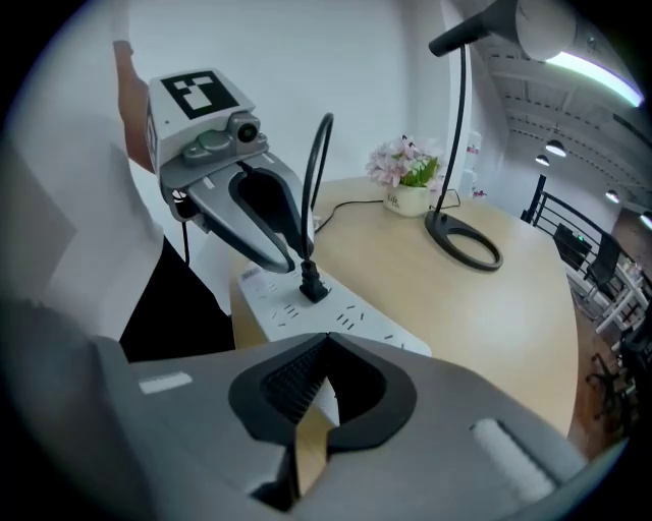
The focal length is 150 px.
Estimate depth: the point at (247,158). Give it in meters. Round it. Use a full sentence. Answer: Measured from the camera, the point at (247,158) is 0.12m away.
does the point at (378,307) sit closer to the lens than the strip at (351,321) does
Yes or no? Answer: no
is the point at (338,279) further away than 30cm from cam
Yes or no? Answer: no
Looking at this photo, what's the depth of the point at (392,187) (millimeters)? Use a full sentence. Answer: Measured from the camera, the point at (392,187) is 355mm away.
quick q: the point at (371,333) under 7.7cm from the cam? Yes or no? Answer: no
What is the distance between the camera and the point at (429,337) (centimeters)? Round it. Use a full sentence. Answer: Seen from the camera, the point at (429,337) lies at a depth of 13cm.
